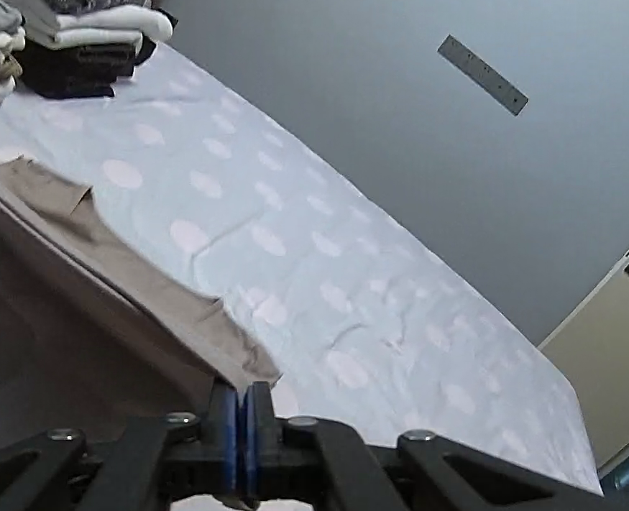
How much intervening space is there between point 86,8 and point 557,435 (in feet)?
4.326

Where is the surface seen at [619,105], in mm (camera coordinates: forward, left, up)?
(2016, -1350, 648)

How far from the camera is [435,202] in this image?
92.17 inches

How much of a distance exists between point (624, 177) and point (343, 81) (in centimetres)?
133.3

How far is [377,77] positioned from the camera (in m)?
2.280

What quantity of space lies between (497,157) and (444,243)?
0.452 meters

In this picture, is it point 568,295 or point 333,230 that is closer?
point 333,230

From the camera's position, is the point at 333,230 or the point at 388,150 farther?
the point at 388,150

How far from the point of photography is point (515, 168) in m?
2.224

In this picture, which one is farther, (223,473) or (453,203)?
(453,203)

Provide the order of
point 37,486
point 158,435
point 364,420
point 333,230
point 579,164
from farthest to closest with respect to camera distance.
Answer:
point 579,164, point 333,230, point 364,420, point 158,435, point 37,486

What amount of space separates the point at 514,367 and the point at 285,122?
5.162 ft

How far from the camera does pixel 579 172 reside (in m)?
2.140

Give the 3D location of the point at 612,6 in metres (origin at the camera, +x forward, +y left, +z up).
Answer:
(1.916, -1.347, 1.081)

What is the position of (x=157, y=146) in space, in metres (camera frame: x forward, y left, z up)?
(0.950, 0.287, 0.204)

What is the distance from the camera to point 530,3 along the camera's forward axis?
6.660 ft

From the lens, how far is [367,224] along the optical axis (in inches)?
54.33

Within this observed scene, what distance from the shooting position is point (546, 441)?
1.066m

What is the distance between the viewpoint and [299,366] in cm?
72.2

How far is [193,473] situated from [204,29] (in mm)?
2630

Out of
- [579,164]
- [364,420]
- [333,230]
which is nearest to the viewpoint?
[364,420]

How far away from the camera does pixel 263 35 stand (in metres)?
2.345

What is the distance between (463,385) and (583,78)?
5.582 ft
